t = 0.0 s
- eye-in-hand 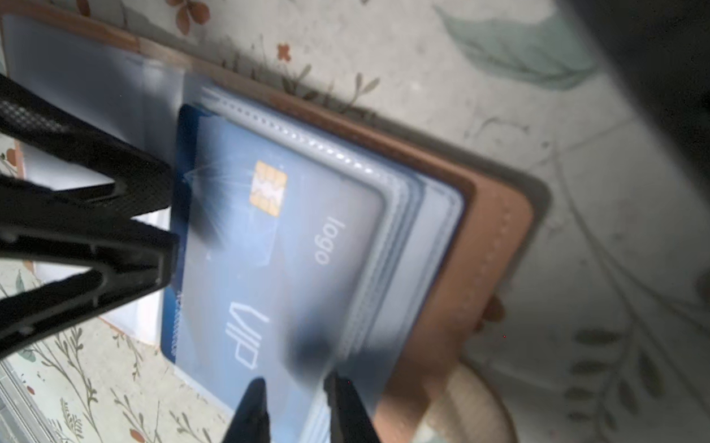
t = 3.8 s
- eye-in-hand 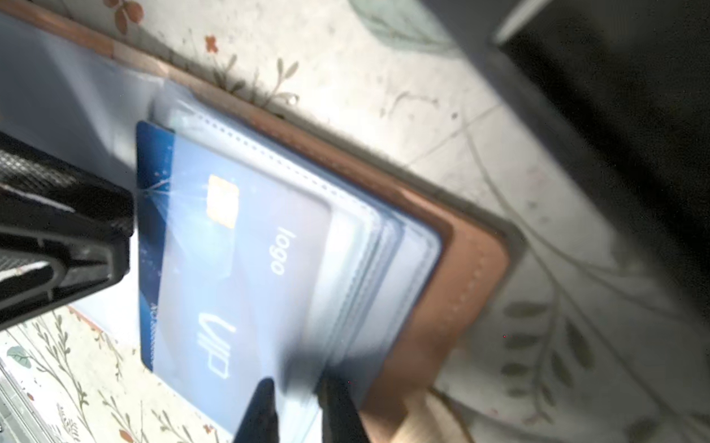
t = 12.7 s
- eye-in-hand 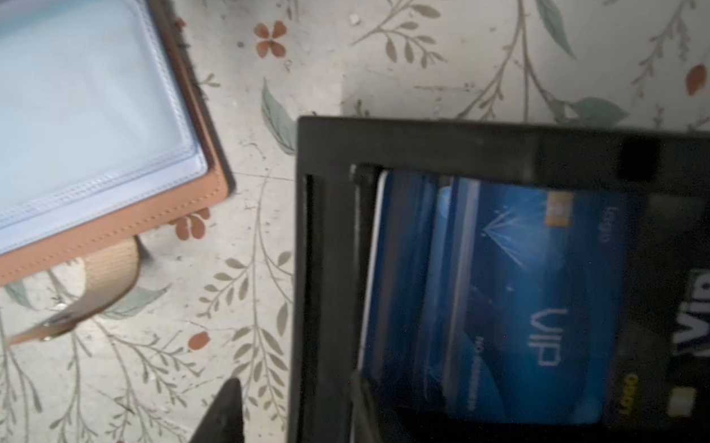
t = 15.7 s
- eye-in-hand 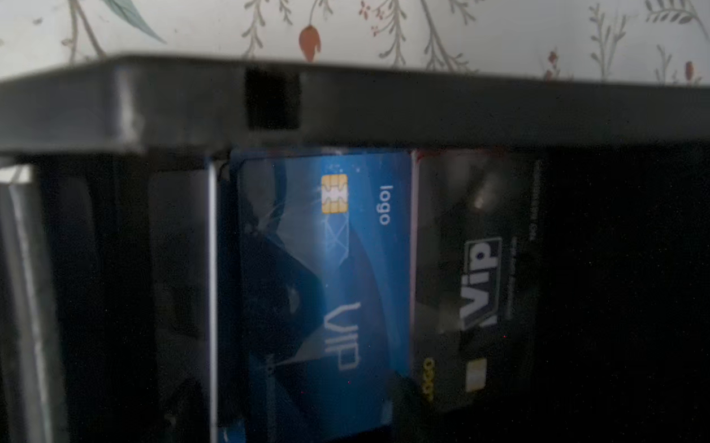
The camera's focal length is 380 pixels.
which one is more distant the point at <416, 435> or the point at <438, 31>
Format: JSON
{"estimate": "point at <438, 31>"}
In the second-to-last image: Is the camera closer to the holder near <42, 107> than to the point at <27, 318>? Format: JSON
{"estimate": true}
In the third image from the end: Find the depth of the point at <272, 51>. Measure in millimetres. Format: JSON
{"estimate_mm": 77}
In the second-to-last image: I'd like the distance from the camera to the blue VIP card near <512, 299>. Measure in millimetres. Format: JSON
{"estimate_mm": 141}
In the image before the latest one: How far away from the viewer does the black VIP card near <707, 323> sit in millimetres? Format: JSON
{"estimate_mm": 153}
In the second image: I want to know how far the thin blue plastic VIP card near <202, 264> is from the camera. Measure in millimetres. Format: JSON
{"estimate_mm": 98}
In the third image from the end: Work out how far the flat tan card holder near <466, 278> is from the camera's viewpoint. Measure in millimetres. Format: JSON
{"estimate_mm": 78}
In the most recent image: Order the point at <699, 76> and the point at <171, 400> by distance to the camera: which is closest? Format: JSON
{"estimate": "point at <171, 400>"}
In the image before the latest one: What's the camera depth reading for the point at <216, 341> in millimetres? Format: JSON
{"estimate_mm": 152}
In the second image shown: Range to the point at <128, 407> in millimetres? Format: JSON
{"estimate_mm": 168}
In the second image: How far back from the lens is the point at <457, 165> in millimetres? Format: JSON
{"estimate_mm": 73}
